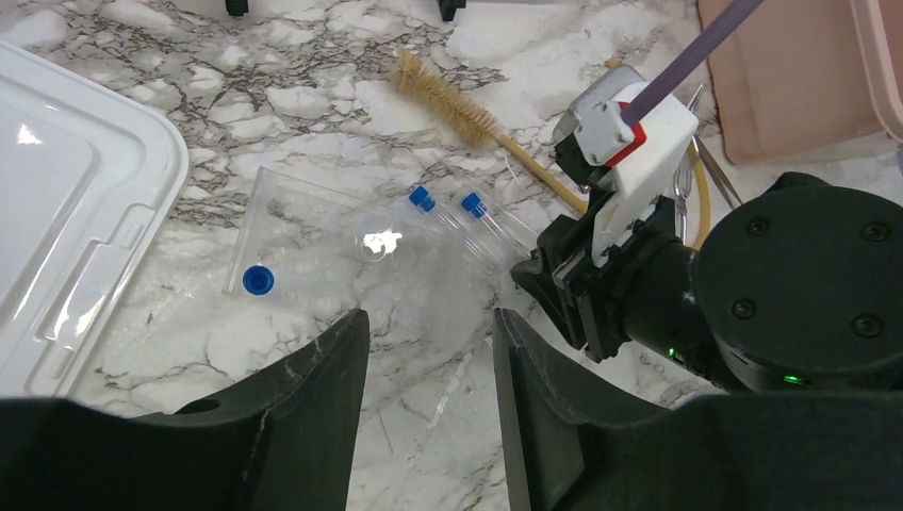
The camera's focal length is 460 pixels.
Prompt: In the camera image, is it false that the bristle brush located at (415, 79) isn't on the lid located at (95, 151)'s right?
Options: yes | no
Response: yes

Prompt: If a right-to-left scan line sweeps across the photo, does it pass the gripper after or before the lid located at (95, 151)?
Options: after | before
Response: before

